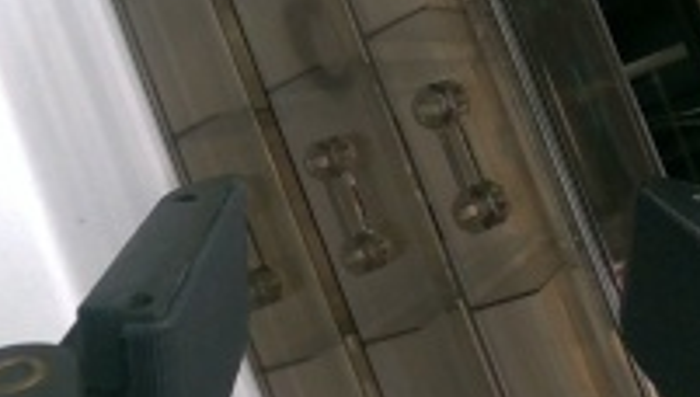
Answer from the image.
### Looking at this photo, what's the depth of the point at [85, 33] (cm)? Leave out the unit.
20.8

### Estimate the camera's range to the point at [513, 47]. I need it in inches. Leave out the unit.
6.6

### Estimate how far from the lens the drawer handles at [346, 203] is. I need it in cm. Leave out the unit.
19.4

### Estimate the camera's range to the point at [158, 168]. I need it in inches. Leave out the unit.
8.4

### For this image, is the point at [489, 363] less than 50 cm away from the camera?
Yes.

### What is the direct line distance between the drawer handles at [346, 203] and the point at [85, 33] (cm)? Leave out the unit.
8.7

